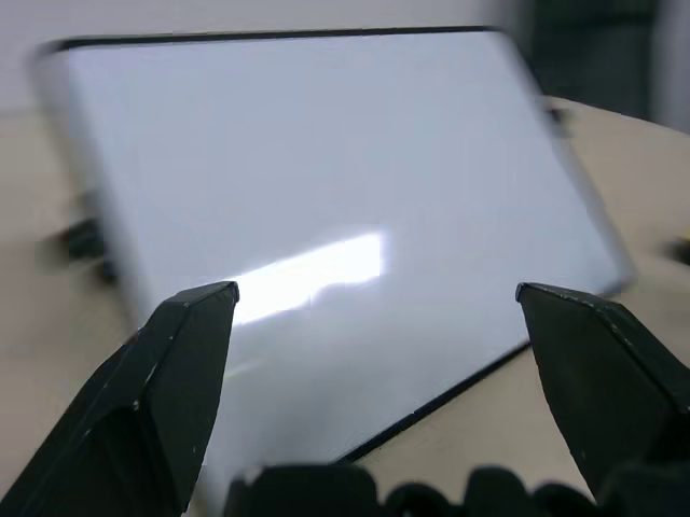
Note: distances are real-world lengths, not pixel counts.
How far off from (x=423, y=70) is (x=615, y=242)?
0.191 meters

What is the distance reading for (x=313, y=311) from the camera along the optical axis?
0.586ft

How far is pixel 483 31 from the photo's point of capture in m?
0.304

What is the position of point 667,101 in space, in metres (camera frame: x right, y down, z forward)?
(0.636, -0.316, 0.825)

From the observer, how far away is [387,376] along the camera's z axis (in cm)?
18.3

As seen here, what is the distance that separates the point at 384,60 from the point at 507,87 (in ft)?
0.326

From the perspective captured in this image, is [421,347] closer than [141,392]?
No

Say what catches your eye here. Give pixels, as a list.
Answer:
- whiteboard (322, 162)

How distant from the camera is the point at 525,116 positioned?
0.293 m

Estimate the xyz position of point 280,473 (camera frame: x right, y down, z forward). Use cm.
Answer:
(-0.8, 2.6, 5.2)

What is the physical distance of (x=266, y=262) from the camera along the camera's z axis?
0.178 meters

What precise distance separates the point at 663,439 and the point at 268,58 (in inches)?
8.61

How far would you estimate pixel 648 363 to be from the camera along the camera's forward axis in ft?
0.212

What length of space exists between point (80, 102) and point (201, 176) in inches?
2.13

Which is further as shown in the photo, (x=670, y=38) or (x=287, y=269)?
(x=670, y=38)

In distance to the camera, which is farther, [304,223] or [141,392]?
[304,223]

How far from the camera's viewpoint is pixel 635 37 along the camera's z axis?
80.4 centimetres

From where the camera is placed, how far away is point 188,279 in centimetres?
16.2
